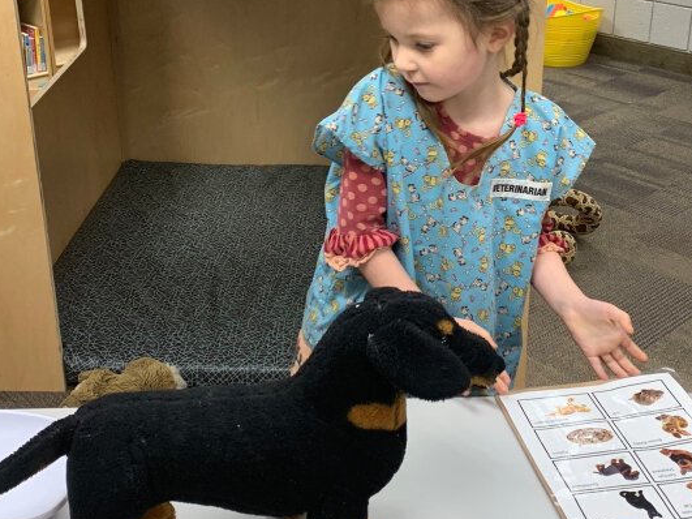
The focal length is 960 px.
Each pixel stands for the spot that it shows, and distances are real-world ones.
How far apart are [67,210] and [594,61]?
281cm

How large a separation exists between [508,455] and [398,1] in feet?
1.57

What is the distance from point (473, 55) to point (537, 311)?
1.43 metres

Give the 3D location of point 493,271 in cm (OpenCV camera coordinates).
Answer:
(18, 2, 119)

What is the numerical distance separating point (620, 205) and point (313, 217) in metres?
1.01

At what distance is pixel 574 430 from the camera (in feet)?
3.27

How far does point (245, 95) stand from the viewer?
2736 millimetres

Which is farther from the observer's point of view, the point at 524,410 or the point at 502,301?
the point at 502,301

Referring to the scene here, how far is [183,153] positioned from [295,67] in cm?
42

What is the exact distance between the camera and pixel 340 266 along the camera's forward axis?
114 centimetres

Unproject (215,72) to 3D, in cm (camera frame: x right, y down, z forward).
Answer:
(-37, -53, 270)

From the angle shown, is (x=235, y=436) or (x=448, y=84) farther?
(x=448, y=84)

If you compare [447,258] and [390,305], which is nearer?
[390,305]

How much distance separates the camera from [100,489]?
2.46ft

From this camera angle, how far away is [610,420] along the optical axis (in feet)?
3.32

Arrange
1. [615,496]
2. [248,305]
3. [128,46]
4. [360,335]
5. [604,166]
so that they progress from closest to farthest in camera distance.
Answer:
1. [360,335]
2. [615,496]
3. [248,305]
4. [128,46]
5. [604,166]

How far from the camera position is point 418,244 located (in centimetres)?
118

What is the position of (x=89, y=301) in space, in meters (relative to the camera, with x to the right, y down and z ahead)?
(-0.56, 0.09, 2.11)

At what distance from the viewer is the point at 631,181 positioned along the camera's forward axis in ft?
10.1

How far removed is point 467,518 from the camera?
89cm

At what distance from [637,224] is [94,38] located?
1612 mm

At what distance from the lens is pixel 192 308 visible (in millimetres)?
2107

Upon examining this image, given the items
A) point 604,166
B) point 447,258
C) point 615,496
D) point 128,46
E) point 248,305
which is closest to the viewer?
point 615,496
